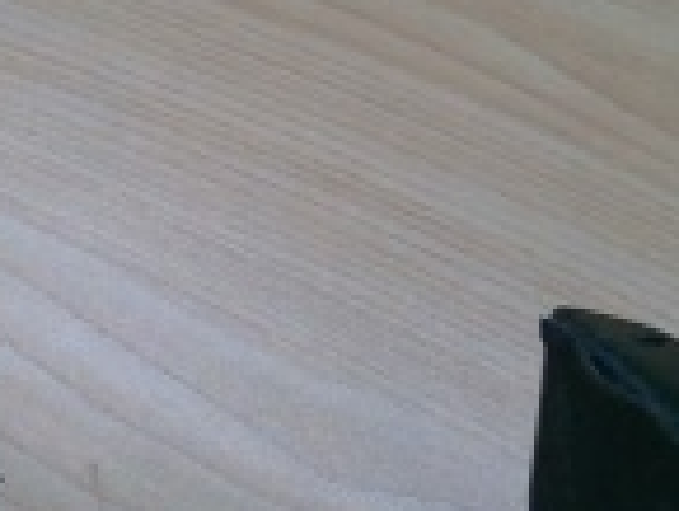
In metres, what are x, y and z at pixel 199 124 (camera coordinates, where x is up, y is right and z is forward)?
(0.028, -0.031, 0.219)

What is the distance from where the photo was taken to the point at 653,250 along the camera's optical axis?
20.7 centimetres

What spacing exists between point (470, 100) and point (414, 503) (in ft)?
0.310

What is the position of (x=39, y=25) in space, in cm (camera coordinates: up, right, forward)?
(5.4, -7.0, 23.4)

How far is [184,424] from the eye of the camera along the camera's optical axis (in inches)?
6.95

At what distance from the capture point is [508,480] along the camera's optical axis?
17.6cm

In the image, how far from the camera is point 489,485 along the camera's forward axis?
175 millimetres

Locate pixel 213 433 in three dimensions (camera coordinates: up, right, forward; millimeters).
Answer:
(-31, -22, 176)

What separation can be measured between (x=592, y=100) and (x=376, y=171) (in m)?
0.051

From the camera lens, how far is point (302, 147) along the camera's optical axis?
0.712 ft

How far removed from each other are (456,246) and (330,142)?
0.036 m

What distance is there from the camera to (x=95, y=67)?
0.227m

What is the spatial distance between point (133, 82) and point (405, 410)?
97mm

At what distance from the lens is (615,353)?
0.095 metres

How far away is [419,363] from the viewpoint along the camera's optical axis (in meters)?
0.188

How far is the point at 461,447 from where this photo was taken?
17.9 centimetres

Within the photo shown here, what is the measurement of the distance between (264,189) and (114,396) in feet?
0.182

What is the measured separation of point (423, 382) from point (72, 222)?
0.250 feet
